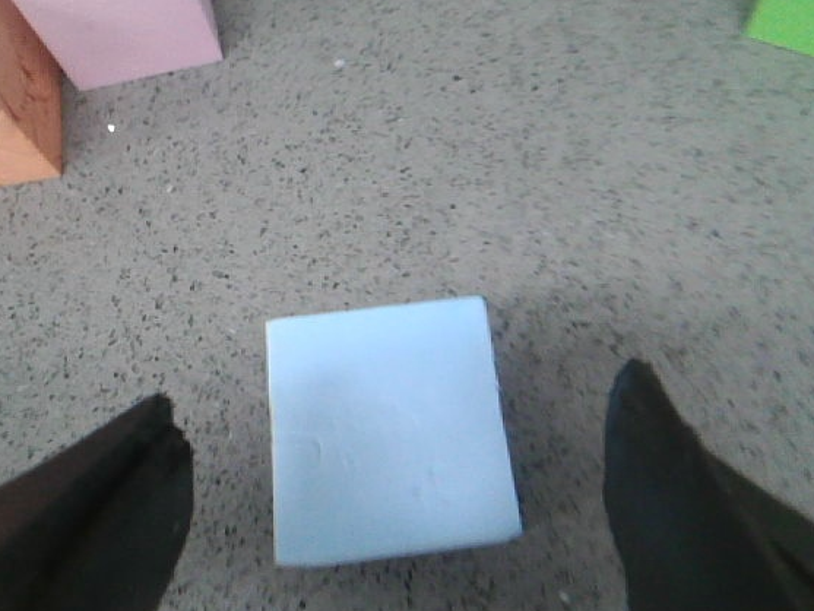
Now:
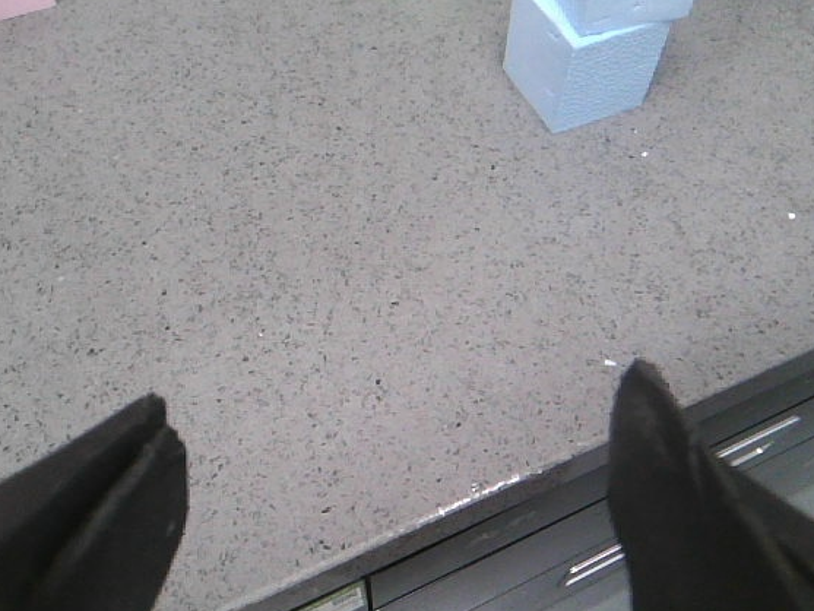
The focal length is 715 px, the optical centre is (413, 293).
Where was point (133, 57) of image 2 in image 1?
[327, 187]
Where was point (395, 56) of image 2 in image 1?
[755, 261]
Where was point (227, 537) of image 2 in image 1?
out of view
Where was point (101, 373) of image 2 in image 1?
out of view
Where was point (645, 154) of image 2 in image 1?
out of view
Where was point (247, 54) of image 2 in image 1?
[504, 212]
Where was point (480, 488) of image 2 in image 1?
out of view
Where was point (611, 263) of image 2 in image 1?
out of view
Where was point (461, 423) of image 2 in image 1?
out of view
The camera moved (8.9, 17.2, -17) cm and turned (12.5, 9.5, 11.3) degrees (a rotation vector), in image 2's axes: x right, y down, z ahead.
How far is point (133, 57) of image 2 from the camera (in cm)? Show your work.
Match in image 1: (327, 187)
Lens distortion: small
With the camera's turn undone = (327, 187) rotated by (-12.5, -9.5, -11.3) degrees = (200, 374)
Disparity in y = 374 - 57 = 317 px
Pixels from centre = 374 - 293 = 81 px
Depth = (focal length · move down - pixels from centre · move ahead) / disparity = (715 · 17.2 - 81 · (-17)) / 317 = (12298 - (-1377)) / 317 = 13675 / 317 = 43.1 cm
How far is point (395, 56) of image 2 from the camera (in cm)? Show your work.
Match in image 1: (755, 261)
Lens distortion: small
With the camera's turn undone = (755, 261) rotated by (-12.5, -9.5, -11.3) degrees = (623, 363)
Disparity in y = 363 - 56 = 307 px
Pixels from centre = 363 - 293 = 70 px
Depth = (focal length · move down - pixels from centre · move ahead) / disparity = (715 · 17.2 - 70 · (-17)) / 307 = (12298 - (-1190)) / 307 = 13488 / 307 = 43.9 cm
